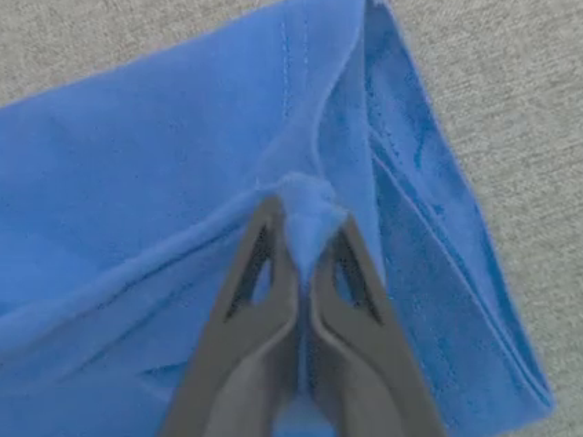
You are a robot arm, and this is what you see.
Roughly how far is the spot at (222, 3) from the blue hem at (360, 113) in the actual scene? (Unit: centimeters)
about 5.5 centimetres

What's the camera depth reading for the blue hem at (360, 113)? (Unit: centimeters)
about 12.5 centimetres

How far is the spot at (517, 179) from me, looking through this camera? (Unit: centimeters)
about 14.4 centimetres

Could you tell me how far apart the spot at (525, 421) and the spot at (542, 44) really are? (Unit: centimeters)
about 7.8 centimetres

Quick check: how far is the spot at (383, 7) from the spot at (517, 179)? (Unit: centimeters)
about 4.6 centimetres

